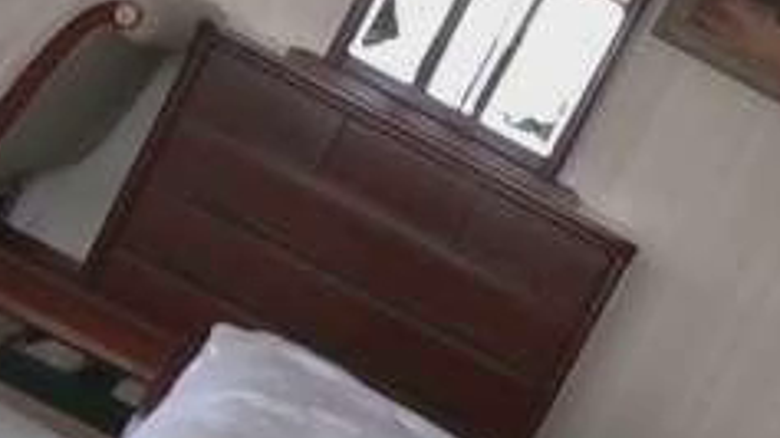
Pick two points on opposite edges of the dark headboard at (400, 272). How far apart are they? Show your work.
True span ≈ 113.0 cm
Edge pixels: (145, 145), (572, 358)
Span in pixels = √((572 − 145)² + (358 − 145)²) = 477 px
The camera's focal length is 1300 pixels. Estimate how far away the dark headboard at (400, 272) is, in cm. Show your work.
Distance from the camera = focal length × true span ÷ span in pixels = 1300 × 113.0 ÷ 477 = 308.0 cm
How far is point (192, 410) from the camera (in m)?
1.383
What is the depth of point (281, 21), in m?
3.494
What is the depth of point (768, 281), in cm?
365.5
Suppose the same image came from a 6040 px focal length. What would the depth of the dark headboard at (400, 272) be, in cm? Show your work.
Distance from the camera = focal length × true span ÷ span in pixels = 6040 × 113.0 ÷ 477 = 1430.9 cm
